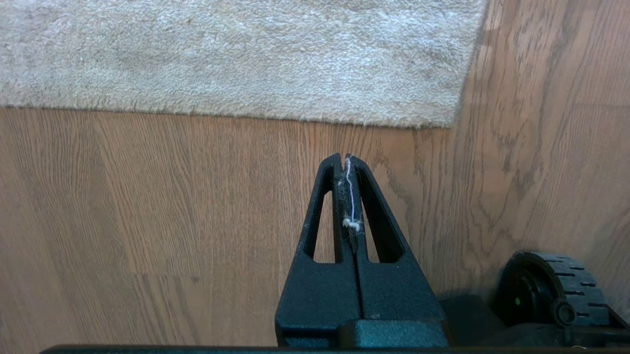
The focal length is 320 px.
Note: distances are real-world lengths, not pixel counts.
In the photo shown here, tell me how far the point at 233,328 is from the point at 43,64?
505 mm

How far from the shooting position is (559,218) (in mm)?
481

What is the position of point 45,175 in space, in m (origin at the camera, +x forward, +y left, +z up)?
(0.487, 0.415, 0.010)

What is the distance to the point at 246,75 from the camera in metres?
0.399

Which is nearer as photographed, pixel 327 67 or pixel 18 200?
pixel 327 67

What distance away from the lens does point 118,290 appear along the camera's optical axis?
574mm

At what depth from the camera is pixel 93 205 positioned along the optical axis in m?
0.503

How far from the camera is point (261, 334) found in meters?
0.597

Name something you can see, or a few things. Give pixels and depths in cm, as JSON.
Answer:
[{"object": "black base wheel", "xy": [546, 290], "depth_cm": 42.4}]

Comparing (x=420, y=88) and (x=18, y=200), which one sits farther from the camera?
(x=18, y=200)

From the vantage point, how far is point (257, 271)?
538 mm

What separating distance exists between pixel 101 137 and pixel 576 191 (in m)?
0.690

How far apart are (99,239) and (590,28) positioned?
75.7 cm

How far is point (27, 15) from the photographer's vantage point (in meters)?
0.382

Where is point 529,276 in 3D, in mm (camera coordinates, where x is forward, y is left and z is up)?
(448, -304, -134)

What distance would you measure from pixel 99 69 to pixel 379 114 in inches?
14.19

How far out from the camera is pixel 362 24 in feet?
1.218

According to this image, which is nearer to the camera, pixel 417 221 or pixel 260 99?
pixel 260 99
